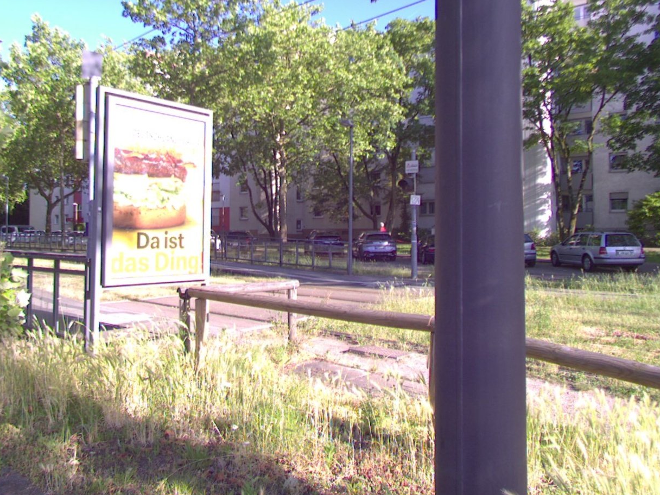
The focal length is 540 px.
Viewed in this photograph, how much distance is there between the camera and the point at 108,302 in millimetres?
10214

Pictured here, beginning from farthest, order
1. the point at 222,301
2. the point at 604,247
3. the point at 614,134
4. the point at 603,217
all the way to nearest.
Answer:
the point at 603,217
the point at 614,134
the point at 604,247
the point at 222,301

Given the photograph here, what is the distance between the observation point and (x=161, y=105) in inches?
220

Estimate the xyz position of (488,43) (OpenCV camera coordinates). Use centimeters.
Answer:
(56, -71, 196)

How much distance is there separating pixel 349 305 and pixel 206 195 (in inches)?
181

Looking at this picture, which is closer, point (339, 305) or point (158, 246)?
point (158, 246)

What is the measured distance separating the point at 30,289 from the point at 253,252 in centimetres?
1316

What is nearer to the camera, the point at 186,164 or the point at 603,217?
the point at 186,164

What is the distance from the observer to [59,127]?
2940cm

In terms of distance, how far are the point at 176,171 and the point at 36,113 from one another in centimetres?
2611

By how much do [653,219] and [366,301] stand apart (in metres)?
30.1

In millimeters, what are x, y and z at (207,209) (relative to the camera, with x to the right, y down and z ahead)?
(-1420, -423, 6134)

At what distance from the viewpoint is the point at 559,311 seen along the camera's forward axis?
9.51 m

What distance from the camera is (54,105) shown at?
2635cm

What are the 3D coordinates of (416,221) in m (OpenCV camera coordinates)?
(7.32, -2.19, 47.50)

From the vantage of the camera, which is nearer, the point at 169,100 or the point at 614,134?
the point at 169,100

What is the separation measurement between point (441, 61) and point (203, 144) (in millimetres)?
4441

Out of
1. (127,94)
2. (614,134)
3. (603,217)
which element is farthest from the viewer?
(603,217)

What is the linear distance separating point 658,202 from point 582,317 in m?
30.1

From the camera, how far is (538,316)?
8.20 m

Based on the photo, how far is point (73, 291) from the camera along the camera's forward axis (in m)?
11.5

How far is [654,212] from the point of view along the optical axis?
34.2 m

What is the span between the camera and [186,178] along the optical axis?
5.93 m
